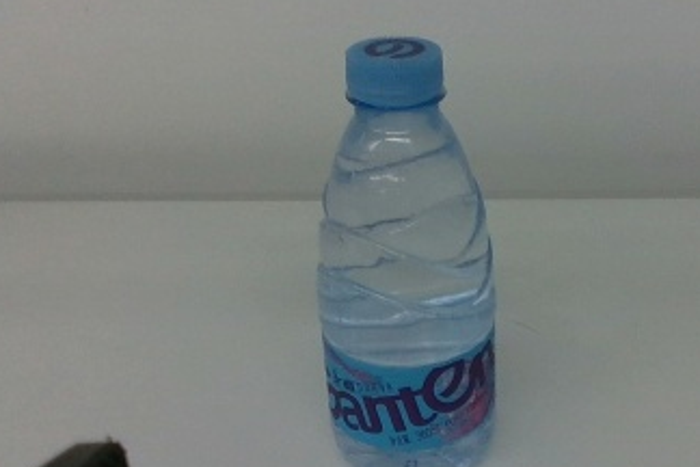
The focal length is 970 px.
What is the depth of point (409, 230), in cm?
30.8
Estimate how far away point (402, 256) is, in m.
0.311
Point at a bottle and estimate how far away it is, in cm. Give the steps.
Location: (407, 295)
Edges: (320, 261), (491, 261)
Size in pixels = 491 - 320 = 171 px
True size ≈ 5.8 cm
Depth = focal length × true size / size in pixels = 970 × 5.8 / 171 = 32.9 cm
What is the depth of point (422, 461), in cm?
35.2
